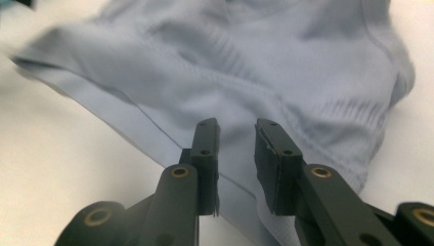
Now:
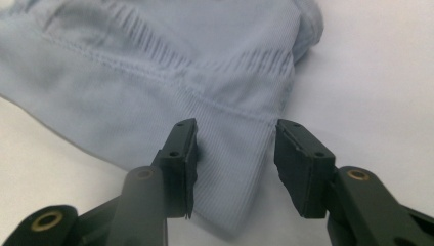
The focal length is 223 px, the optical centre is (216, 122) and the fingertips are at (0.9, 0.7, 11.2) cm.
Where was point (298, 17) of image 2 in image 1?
[395, 75]
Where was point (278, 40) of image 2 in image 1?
[377, 94]
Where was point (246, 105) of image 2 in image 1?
[336, 149]
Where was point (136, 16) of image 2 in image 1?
[231, 46]
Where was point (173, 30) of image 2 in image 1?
[263, 65]
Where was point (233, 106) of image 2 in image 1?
[324, 146]
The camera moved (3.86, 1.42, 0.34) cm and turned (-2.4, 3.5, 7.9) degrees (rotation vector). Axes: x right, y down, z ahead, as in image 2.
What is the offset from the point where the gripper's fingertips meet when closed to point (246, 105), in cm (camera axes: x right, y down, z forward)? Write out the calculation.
Same point in image 1: (336, 149)
Lens distortion: small
Corrected for the turn = (336, 149) rotated by (2.4, -3.5, -7.9) degrees = (321, 124)
Shift in x = 321 - 246 = 75 px
Pixels from centre = 321 - 216 = 105 px
Depth = (focal length · move right - pixels from centre · move ahead) / shift = (223 · 3.86 - 105 · 0.34) / 75 = (860.78 - 35.7) / 75 = 825.08 / 75 = 11.0 cm
Right of the camera = (x - centre x) · depth / focal length = (246 - 216) · 11.0 / 223 = 1.5 cm
Down from the camera = (y - centre y) · depth / focal length = (105 - 122) · 11.0 / 223 = -0.8 cm
From the fingertips = (right, down, depth) - fingertips = (1.5, -0.8, 11.0) - (0.9, 0.7, 11.2) = (0.6, -1.5, -0.2) cm
Between the fingers? maybe
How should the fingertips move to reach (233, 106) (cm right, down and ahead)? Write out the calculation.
Same point in image 1: (324, 146)
Lens distortion: small
Corrected for the turn = (324, 146) rotated by (2.4, -3.5, -7.9) degrees = (309, 122)
Shift in x = 309 - 233 = 76 px
Pixels from centre = 309 - 216 = 93 px
Depth = (focal length · move right - pixels from centre · move ahead) / shift = (223 · 3.86 - 93 · 0.34) / 76 = (860.78 - 31.62) / 76 = 829.16 / 76 = 10.9 cm
Right of the camera = (x - centre x) · depth / focal length = (233 - 216) · 10.9 / 223 = 0.8 cm
Down from the camera = (y - centre y) · depth / focal length = (106 - 122) · 10.9 / 223 = -0.8 cm
From the fingertips = (right, down, depth) - fingertips = (0.8, -0.8, 10.9) - (0.9, 0.7, 11.2) = (-0.1, -1.5, -0.3) cm
Between the fingers? maybe
